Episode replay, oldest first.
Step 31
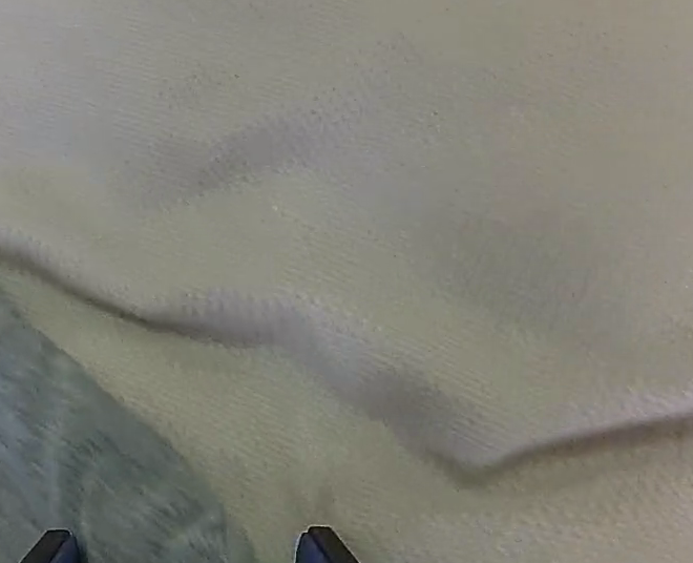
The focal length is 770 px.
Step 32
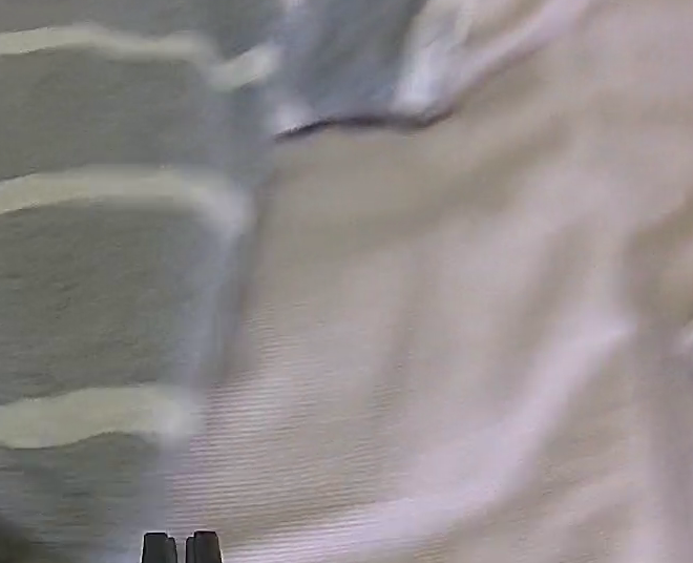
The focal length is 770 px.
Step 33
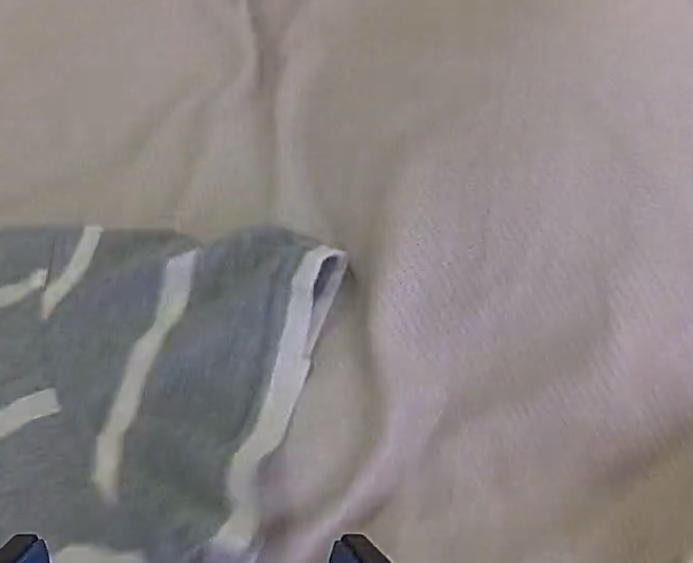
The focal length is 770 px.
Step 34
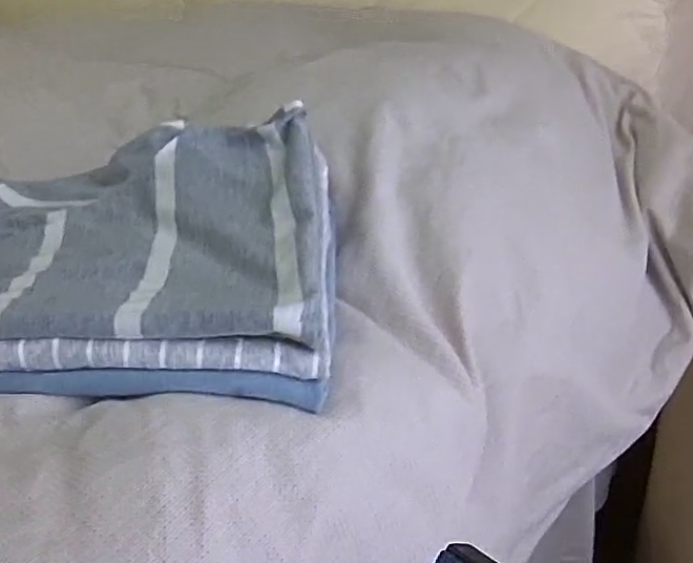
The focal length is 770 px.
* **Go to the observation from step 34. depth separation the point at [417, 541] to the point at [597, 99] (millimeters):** 414
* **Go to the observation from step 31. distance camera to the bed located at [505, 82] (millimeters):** 151
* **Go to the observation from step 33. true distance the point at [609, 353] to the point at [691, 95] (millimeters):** 123
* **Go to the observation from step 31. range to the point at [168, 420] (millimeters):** 145
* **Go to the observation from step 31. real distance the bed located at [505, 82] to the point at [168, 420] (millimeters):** 94
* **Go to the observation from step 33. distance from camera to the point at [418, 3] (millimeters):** 398
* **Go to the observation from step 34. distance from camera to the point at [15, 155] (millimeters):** 681
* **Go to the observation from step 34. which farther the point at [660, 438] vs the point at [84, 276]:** point at [660, 438]
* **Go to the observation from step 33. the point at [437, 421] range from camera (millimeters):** 296
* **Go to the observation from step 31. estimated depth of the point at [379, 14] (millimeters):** 162
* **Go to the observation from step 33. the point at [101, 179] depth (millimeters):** 424
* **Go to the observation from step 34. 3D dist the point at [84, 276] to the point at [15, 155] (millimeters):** 307
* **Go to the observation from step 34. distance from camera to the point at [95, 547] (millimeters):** 298
